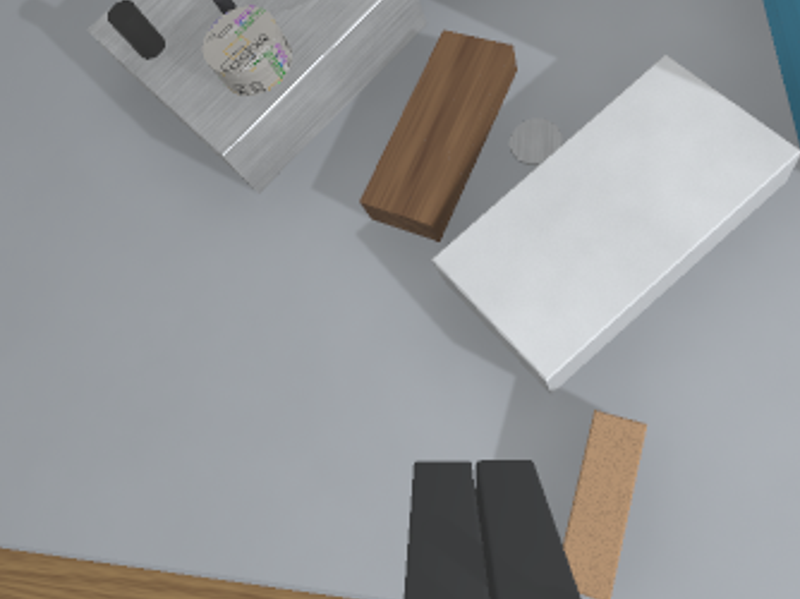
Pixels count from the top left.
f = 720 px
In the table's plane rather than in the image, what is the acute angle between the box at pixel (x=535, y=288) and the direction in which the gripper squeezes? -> 39 deg.
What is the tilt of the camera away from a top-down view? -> 23 deg.
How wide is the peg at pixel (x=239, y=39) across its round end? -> 36 mm.
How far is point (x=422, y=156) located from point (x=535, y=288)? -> 82 mm.
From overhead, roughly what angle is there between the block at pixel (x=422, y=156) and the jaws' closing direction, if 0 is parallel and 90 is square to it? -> 65 deg.
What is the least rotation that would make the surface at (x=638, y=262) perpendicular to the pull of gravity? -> 0 deg.
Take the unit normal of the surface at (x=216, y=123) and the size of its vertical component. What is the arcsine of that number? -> 90 deg.
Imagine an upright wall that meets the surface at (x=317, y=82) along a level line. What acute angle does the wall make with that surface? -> 1 deg.
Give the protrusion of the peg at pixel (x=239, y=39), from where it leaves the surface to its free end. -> 18 mm.
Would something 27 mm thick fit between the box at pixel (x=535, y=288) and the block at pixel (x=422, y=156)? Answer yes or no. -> No.
